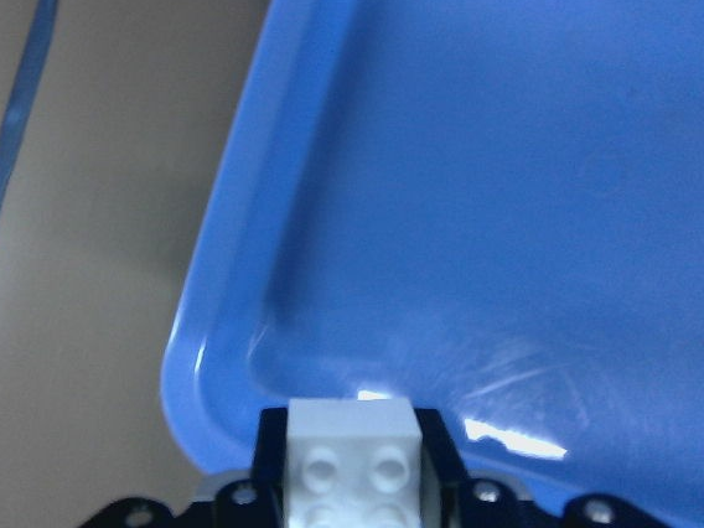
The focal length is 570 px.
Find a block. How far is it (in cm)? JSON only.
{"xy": [352, 456], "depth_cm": 13.2}
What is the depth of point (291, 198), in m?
0.224
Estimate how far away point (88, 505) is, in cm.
23.6
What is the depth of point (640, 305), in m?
0.218
